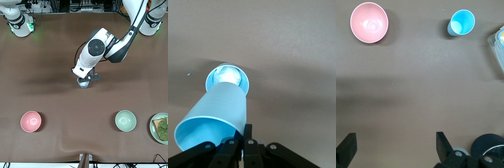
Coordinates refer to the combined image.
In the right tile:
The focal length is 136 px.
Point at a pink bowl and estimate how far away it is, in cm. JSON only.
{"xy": [369, 22], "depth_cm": 50.8}
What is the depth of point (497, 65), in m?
0.52
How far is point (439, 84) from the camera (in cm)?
54.3
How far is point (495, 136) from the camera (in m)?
0.55
